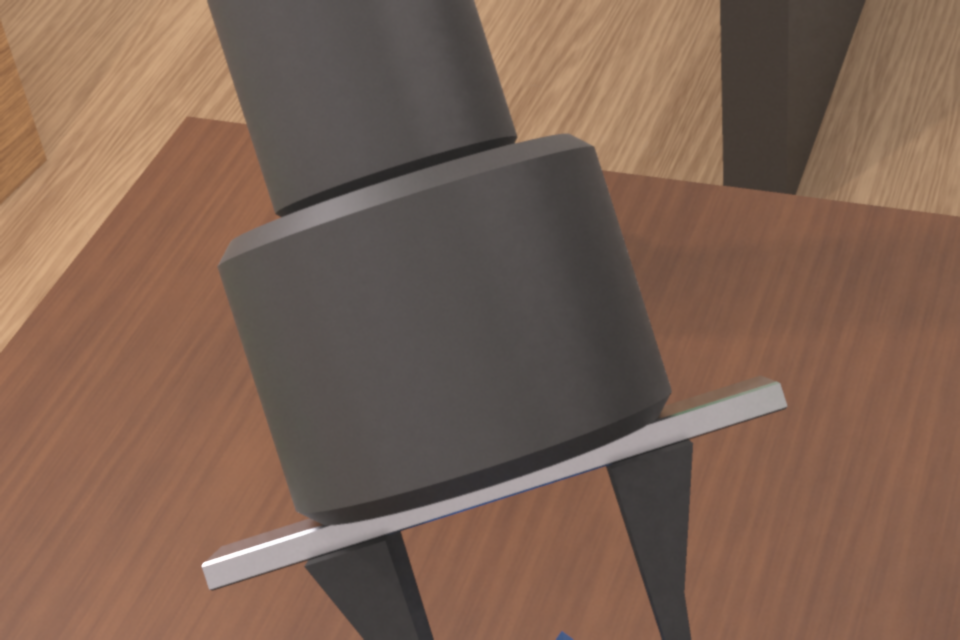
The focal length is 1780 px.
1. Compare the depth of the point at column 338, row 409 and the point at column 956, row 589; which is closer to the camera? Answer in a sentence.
The nearer to the camera, of the point at column 338, row 409 and the point at column 956, row 589, is the point at column 338, row 409.
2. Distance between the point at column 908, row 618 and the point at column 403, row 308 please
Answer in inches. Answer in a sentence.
The distance from the point at column 908, row 618 to the point at column 403, row 308 is 16.2 inches.
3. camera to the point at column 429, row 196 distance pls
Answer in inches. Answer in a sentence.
The point at column 429, row 196 is at a depth of 13.1 inches.
